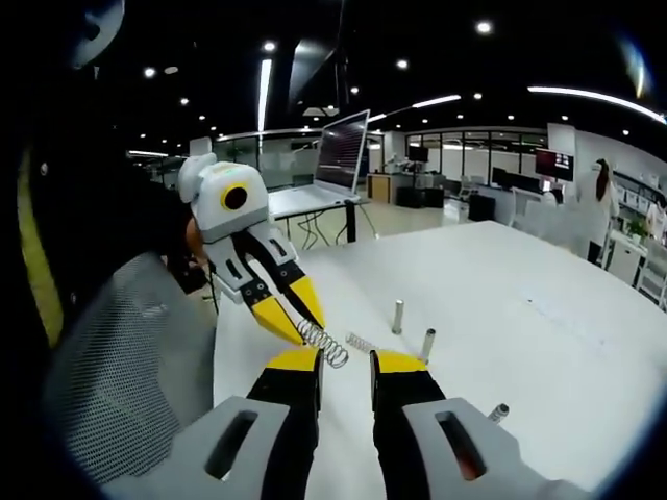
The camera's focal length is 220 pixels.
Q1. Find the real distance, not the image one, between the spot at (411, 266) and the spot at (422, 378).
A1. 0.474 m.

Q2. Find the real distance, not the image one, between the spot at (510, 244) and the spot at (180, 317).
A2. 0.970 m.

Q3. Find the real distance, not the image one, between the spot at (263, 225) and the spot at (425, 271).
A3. 0.402 m.

